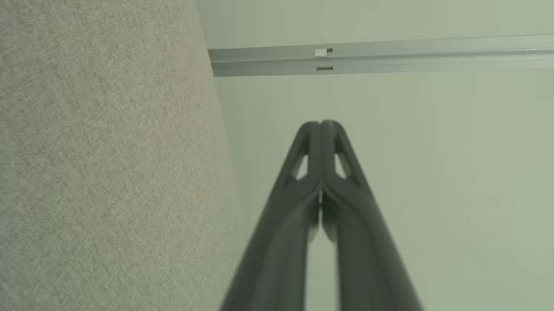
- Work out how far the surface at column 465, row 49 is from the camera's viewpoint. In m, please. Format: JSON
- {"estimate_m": 0.643}
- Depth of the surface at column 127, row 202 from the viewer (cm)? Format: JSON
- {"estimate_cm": 25.4}
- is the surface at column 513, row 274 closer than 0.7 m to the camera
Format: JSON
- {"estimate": false}
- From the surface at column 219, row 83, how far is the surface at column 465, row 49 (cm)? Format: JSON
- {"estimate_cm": 50.8}
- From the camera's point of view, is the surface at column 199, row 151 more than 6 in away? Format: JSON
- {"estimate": true}
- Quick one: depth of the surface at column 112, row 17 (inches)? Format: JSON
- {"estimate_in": 9.1}
